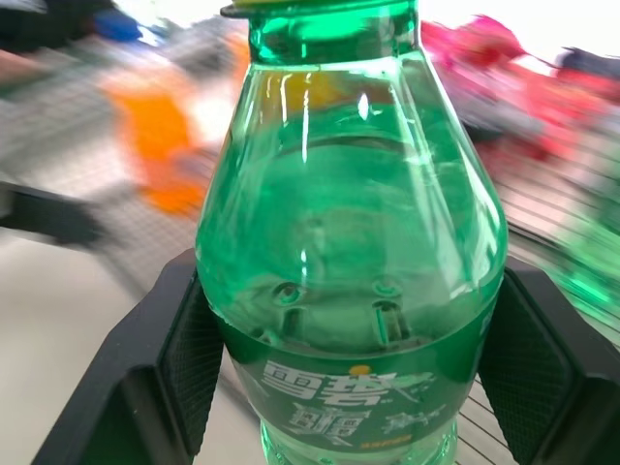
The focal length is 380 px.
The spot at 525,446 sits 6.7 centimeters from the camera.
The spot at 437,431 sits 7.7 centimeters from the camera.
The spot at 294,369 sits 6.1 centimeters from the camera.
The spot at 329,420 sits 6.7 centimeters from the camera.
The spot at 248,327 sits 6.2 centimeters from the camera.
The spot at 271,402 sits 7.0 centimeters from the camera.
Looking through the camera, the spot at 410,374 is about 6.1 centimeters away.
